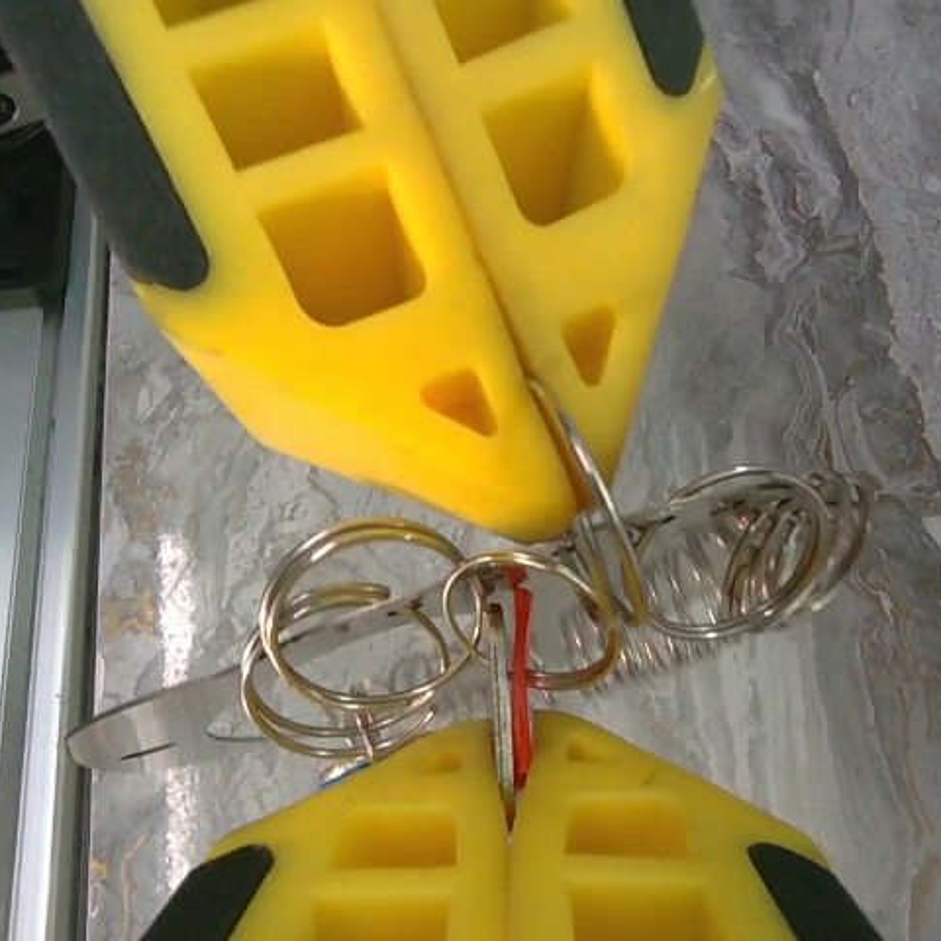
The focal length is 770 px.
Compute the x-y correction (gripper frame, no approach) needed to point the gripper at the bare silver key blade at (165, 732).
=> left by 0.101 m, down by 0.096 m
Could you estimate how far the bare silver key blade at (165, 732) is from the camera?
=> approximately 0.228 m
